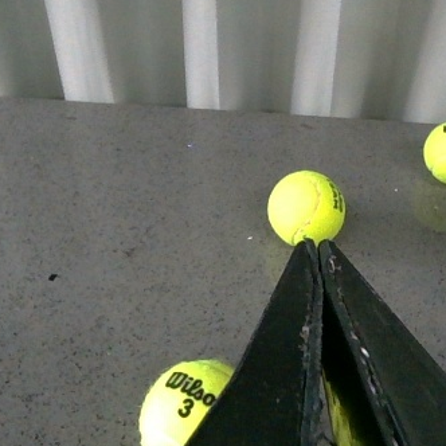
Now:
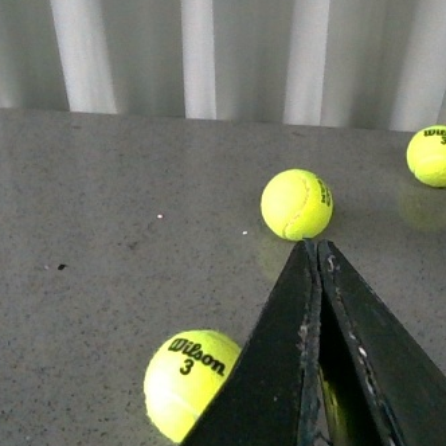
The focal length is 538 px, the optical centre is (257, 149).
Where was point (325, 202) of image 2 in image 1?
[338, 207]
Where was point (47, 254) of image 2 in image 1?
[38, 262]
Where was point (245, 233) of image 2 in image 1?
[250, 238]
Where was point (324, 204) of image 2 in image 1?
[336, 210]
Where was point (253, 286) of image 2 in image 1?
[259, 300]
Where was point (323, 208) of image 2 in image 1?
[335, 215]
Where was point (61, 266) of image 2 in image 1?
[52, 276]
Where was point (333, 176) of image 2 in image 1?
[345, 173]
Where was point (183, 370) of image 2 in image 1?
[182, 411]
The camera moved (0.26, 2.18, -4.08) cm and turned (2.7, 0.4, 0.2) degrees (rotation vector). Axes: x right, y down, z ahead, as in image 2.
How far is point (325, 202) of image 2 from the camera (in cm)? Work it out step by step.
Same point in image 1: (338, 207)
Lens distortion: small
Without the rotation = (338, 207) rotated by (-2.7, -0.4, -0.2) degrees = (335, 232)
Disparity in y = 232 - 202 = 30 px
Pixels from centre = 232 - 149 = 83 px
Depth = (focal length * move down - pixels from centre * move ahead) / disparity = (538 * 2.18 - 83 * (-4.08)) / 30 = (1172.84 - (-338.64)) / 30 = 1511.48 / 30 = 50.4 cm
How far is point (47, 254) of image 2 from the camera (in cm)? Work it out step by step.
Same point in image 1: (38, 262)
Lens distortion: small
Without the rotation = (38, 262) rotated by (-2.7, -0.4, -0.2) degrees = (32, 290)
Disparity in y = 290 - 254 = 36 px
Pixels from centre = 290 - 149 = 141 px
Depth = (focal length * move down - pixels from centre * move ahead) / disparity = (538 * 2.18 - 141 * (-4.08)) / 36 = (1172.84 - (-575.28)) / 36 = 1748.12 / 36 = 48.6 cm
